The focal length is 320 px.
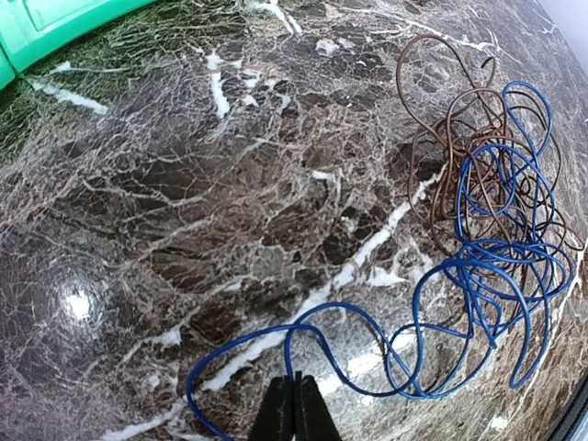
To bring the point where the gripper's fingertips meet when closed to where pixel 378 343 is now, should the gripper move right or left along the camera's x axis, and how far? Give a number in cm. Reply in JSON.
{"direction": "right", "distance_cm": 4.0}

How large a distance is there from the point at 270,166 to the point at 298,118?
29 millimetres

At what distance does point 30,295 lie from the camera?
0.096m

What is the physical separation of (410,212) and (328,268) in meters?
0.055

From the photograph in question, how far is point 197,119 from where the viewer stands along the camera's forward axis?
13.1cm

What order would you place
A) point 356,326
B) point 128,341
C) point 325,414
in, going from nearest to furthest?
point 325,414
point 128,341
point 356,326

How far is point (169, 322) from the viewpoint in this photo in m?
0.111

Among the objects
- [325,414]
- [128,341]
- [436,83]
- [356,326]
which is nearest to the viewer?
[325,414]

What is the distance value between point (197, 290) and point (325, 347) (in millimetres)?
58

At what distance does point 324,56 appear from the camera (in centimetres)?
16.0

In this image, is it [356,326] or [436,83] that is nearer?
[356,326]

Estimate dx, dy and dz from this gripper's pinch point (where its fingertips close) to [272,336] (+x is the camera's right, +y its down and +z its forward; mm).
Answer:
(-8, -8, 29)

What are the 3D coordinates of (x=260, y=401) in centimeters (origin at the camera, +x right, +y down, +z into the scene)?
(-1.0, 7.3, 11.4)

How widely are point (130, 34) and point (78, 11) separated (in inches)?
1.69

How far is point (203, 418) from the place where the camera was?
106 millimetres

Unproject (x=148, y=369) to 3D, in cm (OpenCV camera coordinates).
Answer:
(-5.3, 5.7, 10.5)

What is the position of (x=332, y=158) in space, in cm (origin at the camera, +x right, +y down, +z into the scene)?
(2.2, -3.0, 14.6)

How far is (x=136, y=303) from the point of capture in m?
0.109

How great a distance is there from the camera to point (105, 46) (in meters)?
0.126

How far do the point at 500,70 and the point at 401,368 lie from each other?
0.268 m

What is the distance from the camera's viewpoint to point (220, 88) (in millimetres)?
138

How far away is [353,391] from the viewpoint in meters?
0.125

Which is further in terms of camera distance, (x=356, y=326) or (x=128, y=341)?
(x=356, y=326)

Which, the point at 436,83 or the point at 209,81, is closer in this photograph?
the point at 209,81

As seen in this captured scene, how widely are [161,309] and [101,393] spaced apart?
4.5cm

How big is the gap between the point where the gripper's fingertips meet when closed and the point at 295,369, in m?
0.029

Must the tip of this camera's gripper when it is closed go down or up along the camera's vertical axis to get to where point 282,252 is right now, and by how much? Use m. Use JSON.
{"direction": "up", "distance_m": 0.041}
